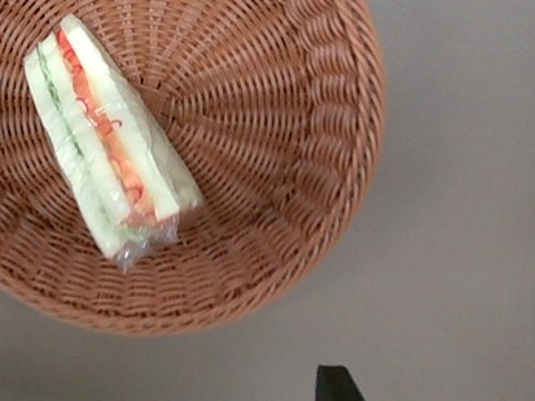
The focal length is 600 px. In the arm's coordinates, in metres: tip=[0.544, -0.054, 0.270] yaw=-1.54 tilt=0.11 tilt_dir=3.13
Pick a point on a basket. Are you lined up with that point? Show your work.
Basket: pixel (308, 112)
Going straight down, the gripper lands at: (163, 205)
Gap right in the image ≈ 0.095 m
Gap up in the image ≈ 0.027 m
Image right, in the arm's axes = (cos(yaw), sin(yaw)) = (cos(-1.54), sin(-1.54)) = (0.031, -1.000)
Image up, in the arm's axes = (-sin(yaw), cos(yaw)) = (1.000, 0.031)
Move = gap right × image right + gap up × image up = 0.095 × (0.031, -1.000) + 0.027 × (1.000, 0.031) = (0.030, -0.094) m
Goal = tip + move = (0.544, -0.054) + (0.030, -0.094) = (0.574, -0.148) m
Distance to move = √(0.030² + (-0.094)²) = 0.099 m
Lined up (within 0.02 m)? 0.099 ≥ 0.02, so no
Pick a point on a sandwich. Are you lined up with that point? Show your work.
Sandwich: pixel (110, 150)
Going straight down, the gripper lands at: (163, 205)
Gap right in the image ≈ -0.028 m
Gap up in the image ≈ 0.024 m
Image right, in the arm's axes = (cos(yaw), sin(yaw)) = (cos(-1.54), sin(-1.54)) = (0.031, -1.000)
Image up, in the arm's axes = (-sin(yaw), cos(yaw)) = (1.000, 0.031)
Move = gap right × image right + gap up × image up = -0.028 × (0.031, -1.000) + 0.024 × (1.000, 0.031) = (0.023, 0.029) m
Goal = tip + move = (0.544, -0.054) + (0.023, 0.029) = (0.567, -0.025) m
Distance to move = √(0.023² + 0.029²) = 0.037 m
Lined up (within 0.02 m)? 0.037 ≥ 0.02, so no
